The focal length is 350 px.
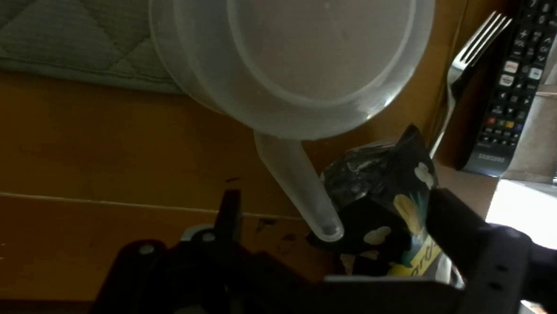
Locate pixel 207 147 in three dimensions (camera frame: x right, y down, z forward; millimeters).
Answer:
(-53, -7, 259)

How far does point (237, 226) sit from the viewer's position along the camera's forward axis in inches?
5.42

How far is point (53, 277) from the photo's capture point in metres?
0.259

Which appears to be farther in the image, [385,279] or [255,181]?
[255,181]

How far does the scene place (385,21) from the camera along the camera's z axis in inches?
5.21

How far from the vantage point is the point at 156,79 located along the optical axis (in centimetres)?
23.2

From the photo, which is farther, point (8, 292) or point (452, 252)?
point (8, 292)

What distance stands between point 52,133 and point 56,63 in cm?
4.8

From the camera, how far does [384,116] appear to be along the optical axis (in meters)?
0.282

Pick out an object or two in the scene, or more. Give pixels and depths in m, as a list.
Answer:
- black snack bag [377, 197]: 0.208 m
- fork [463, 64]: 0.278 m

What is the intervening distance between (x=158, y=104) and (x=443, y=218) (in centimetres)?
19.2

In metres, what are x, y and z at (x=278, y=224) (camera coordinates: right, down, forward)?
(0.000, 0.056, 0.286)

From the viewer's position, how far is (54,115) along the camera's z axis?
0.757 feet

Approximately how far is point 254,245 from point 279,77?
0.189m

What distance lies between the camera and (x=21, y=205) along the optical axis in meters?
0.241

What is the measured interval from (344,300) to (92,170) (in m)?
0.223

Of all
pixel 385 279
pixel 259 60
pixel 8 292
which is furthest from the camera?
pixel 8 292

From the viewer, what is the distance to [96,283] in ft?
0.877
